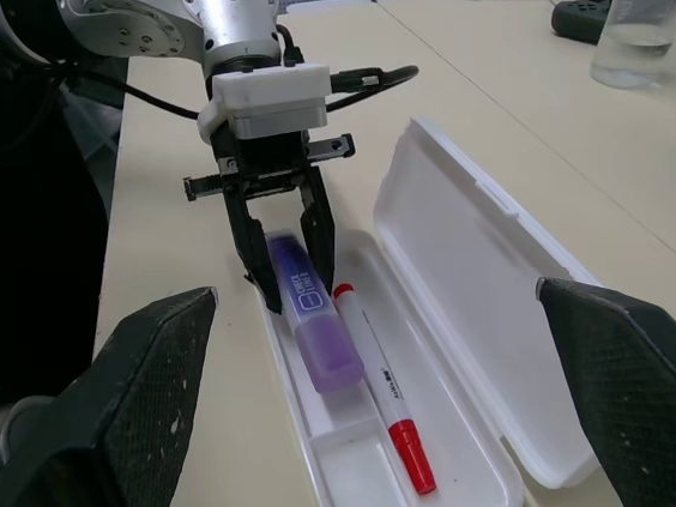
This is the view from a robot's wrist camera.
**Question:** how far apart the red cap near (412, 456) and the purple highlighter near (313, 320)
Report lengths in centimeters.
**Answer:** I get 8.3 cm.

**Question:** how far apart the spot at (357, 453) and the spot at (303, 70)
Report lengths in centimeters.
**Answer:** I get 18.2 cm.

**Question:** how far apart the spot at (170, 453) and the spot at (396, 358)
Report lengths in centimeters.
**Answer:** I get 20.5 cm.

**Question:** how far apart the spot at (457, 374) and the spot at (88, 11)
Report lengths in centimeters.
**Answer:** I get 29.0 cm.

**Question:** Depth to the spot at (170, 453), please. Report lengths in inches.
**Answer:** It's about 3.0 in away.

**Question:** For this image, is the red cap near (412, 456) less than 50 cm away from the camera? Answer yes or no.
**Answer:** Yes.

